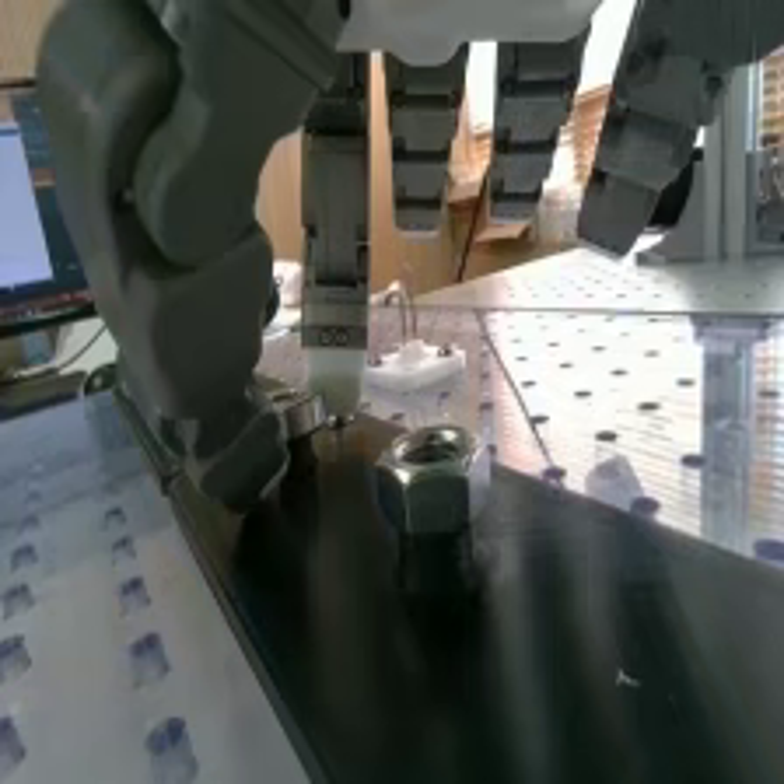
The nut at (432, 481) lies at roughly 8 centimetres from the camera.
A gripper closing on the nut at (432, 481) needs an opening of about 2 centimetres.
